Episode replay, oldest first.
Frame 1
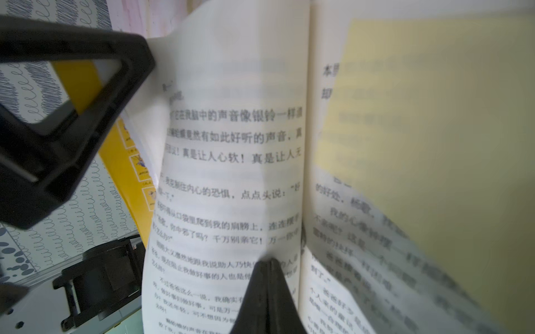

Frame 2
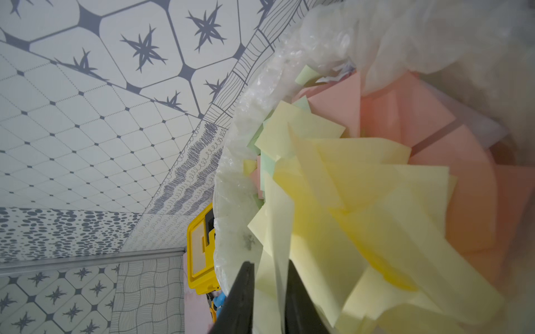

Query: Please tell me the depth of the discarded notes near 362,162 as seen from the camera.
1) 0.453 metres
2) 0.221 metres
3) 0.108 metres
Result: 3) 0.108 metres
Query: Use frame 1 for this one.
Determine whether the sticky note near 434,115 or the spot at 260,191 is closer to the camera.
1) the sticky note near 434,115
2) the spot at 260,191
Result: 1) the sticky note near 434,115
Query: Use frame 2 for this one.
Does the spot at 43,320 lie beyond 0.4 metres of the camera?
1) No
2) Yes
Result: 2) Yes
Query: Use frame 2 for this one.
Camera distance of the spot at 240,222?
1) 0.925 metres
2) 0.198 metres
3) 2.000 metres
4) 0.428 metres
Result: 2) 0.198 metres
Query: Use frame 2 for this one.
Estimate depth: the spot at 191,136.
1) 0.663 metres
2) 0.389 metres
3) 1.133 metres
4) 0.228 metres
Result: 2) 0.389 metres
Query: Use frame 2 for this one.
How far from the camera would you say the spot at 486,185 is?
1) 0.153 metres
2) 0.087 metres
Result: 2) 0.087 metres
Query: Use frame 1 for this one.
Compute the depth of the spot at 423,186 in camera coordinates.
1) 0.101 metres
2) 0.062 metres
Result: 2) 0.062 metres
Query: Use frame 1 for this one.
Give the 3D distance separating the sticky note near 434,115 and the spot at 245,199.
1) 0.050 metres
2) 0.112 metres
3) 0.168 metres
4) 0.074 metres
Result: 4) 0.074 metres
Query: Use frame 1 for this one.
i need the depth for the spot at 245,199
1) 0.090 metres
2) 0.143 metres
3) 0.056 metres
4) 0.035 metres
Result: 1) 0.090 metres
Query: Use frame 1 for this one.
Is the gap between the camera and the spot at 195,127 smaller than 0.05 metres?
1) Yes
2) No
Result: 2) No
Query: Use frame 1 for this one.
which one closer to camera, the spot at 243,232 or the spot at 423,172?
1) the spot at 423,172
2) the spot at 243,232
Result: 1) the spot at 423,172
